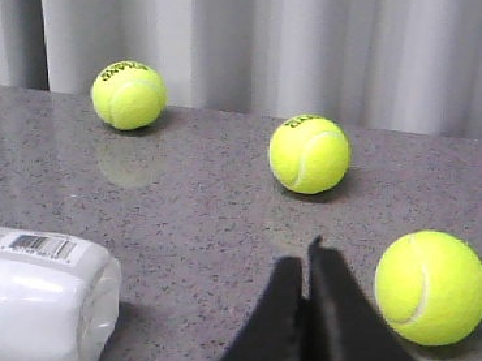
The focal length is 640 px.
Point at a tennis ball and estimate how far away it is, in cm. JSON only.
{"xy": [430, 276], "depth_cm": 35.8}
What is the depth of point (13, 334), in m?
0.31
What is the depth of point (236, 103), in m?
0.71
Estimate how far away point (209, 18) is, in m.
0.65
